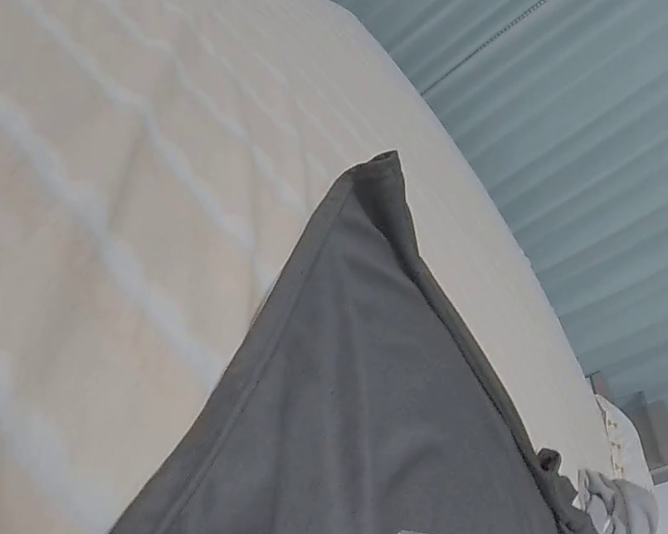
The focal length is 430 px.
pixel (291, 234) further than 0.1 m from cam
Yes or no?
yes
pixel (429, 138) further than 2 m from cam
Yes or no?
no
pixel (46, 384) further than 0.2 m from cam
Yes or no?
no
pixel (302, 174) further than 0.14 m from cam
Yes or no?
yes
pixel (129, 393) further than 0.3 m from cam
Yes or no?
no
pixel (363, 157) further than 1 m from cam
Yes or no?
no
